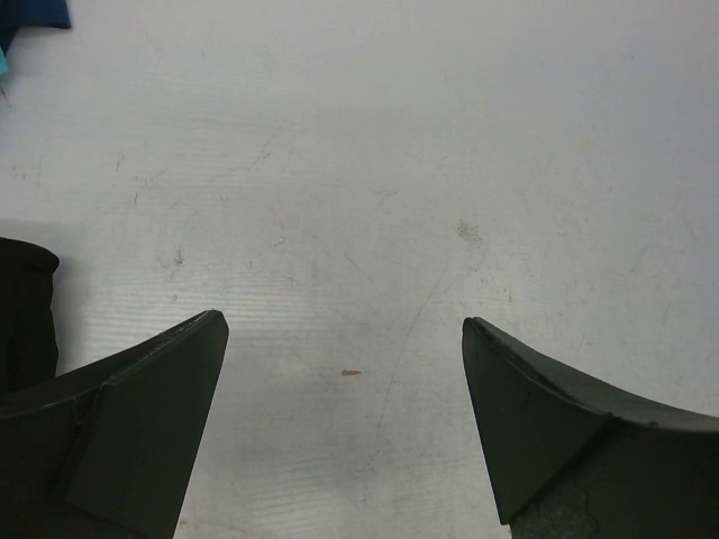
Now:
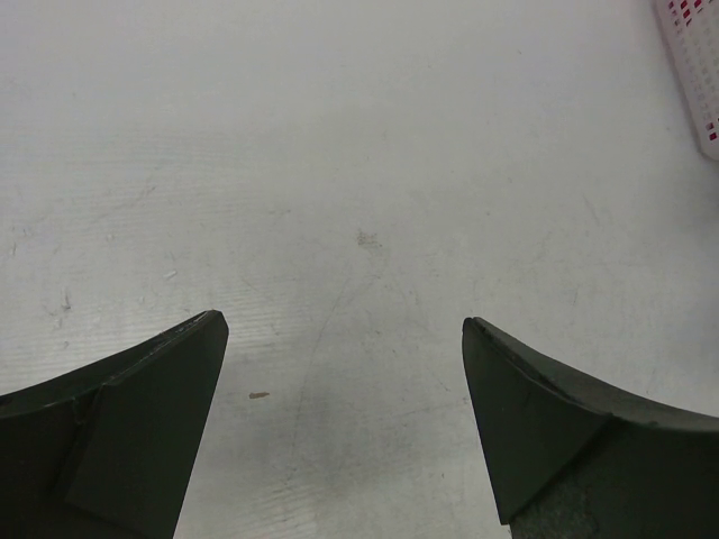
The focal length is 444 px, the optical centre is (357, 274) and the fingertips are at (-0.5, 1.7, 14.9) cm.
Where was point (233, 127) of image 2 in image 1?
[349, 103]
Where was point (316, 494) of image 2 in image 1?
[396, 479]
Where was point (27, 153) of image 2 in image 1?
[155, 105]
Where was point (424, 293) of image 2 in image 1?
[517, 292]
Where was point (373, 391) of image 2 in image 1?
[460, 384]
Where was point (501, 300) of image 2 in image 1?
[592, 308]
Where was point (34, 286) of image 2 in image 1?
[150, 237]
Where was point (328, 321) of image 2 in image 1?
[423, 308]
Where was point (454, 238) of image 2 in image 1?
[551, 240]
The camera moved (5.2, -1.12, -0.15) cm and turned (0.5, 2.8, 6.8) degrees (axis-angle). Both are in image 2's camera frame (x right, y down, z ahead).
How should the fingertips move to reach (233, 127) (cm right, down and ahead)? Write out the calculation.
Match in image 1: (349, 103)
Lens distortion: small
With the camera's turn undone = (349, 103) rotated by (-0.5, -2.8, -6.8) degrees = (307, 110)
Parallax in x = 307 − 233 = 74 px
Pixels from centre = 307 − 357 = -50 px
Depth = (focal length × move right − pixels from centre × move ahead) ÷ parallax = (444 × 5.2 − (-50) × (-0.15)) ÷ 74 = (2308.8 − 7.5) ÷ 74 = 2301.3 ÷ 74 = 31.1 cm
Right of the camera ≈ -8.8 cm
Down from the camera ≈ -10.4 cm
From the fingertips = (right, down, depth) − fingertips = (-8.8, -10.4, 31.1) − (-0.5, 1.7, 14.9) = (-8.3, -12.1, 16.2) cm
Between the fingers? no
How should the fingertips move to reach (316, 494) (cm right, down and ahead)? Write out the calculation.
Match in image 1: (396, 479)
Lens distortion: small
With the camera's turn undone = (396, 479) rotated by (-0.5, -2.8, -6.8) degrees = (399, 478)
Parallax in x = 399 − 316 = 83 px
Pixels from centre = 399 − 357 = 42 px
Depth = (focal length × move right − pixels from centre × move ahead) ÷ parallax = (444 × 5.2 − 42 × (-0.15)) ÷ 83 = (2308.8 − (-6.3)) ÷ 83 = 2315.1 ÷ 83 = 27.9 cm
Right of the camera = (x − centre x) × depth ÷ focal length = (316 − 357) × 27.9 ÷ 444 = -2.6 cm
Down from the camera = (y − centre y) × depth ÷ focal length = (494 − 274) × 27.9 ÷ 444 = 13.8 cm
From the fingertips = (right, down, depth) − fingertips = (-2.6, 13.8, 27.9) − (-0.5, 1.7, 14.9) = (-2.1, 12.1, 13.0) cm
Between the fingers? no
